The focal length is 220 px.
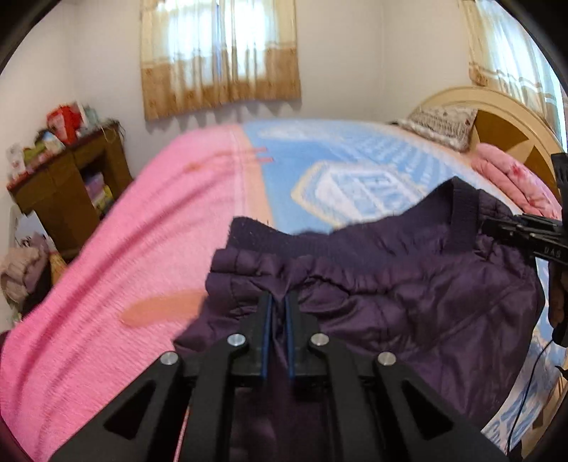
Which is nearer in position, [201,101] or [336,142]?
[336,142]

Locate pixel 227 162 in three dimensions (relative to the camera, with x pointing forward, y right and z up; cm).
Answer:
(64.0, -16.0, 26.0)

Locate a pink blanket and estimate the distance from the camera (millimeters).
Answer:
(124, 248), 336 millimeters

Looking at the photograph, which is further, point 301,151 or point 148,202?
point 301,151

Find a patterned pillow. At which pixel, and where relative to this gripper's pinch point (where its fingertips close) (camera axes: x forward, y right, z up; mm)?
[440, 124], offset (908, 1138, 877)

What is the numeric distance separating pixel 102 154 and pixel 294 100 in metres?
1.814

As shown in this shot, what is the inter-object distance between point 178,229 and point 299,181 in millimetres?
314

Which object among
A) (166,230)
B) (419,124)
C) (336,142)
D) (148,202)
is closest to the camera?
(166,230)

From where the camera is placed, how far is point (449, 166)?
0.717 m

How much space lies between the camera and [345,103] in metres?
1.851

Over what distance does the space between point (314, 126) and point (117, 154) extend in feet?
5.572

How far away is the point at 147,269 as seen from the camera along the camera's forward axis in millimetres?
301

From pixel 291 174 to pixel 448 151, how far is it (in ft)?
3.589

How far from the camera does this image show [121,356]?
178 millimetres

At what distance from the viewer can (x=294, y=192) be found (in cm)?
48.6

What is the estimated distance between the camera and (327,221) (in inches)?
15.81

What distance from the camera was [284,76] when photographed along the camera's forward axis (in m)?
1.548

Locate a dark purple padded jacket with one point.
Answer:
(408, 284)

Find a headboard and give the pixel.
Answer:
(503, 117)

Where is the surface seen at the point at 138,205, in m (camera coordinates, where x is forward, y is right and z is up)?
(0.463, -0.349, 0.099)

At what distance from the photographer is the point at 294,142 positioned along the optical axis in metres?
0.804
